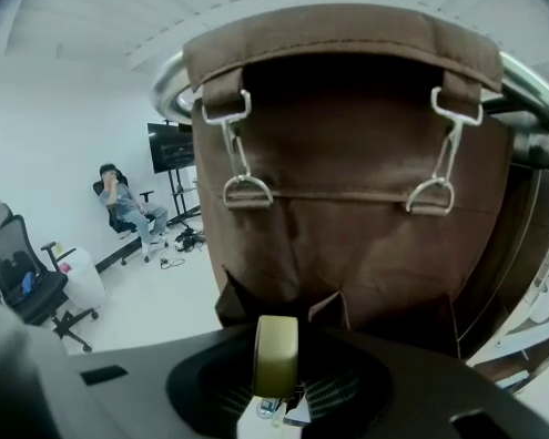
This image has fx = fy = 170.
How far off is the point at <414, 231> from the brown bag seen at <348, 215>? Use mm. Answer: 47 mm.
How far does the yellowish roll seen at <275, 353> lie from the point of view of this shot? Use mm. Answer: 70 mm.
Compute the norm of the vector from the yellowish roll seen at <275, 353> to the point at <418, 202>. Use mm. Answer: 112 mm.
